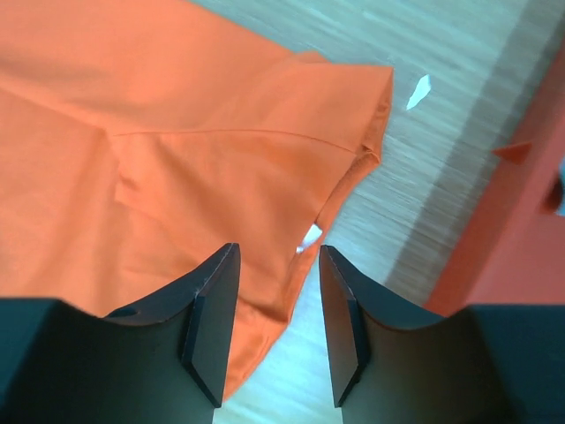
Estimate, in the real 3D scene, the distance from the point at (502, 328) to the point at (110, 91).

about 29.9 cm

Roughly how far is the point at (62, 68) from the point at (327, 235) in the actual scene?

about 24.4 cm

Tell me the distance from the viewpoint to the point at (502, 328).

about 3.3 cm

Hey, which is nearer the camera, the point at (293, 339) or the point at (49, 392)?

the point at (49, 392)

